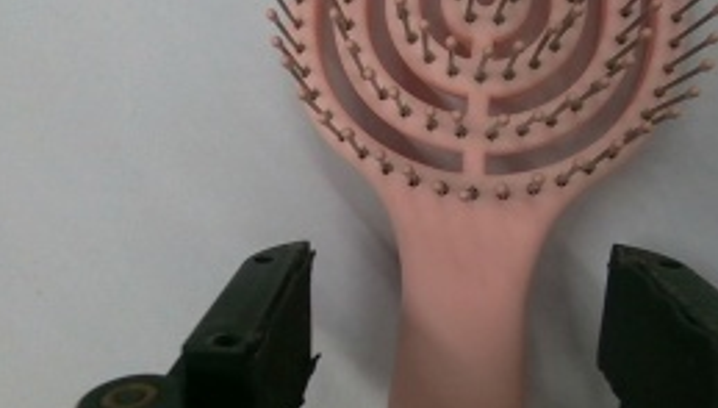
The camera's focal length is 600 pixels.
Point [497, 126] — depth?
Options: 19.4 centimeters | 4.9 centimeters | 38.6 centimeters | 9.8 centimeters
9.8 centimeters
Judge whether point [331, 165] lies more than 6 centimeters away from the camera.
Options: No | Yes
Yes
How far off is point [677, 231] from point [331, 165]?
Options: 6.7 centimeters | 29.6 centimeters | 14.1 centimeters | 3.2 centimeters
6.7 centimeters
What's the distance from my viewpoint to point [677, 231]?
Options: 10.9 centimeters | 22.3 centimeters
10.9 centimeters
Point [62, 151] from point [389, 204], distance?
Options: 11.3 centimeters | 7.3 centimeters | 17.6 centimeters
7.3 centimeters
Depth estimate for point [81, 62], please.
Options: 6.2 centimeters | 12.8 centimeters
12.8 centimeters
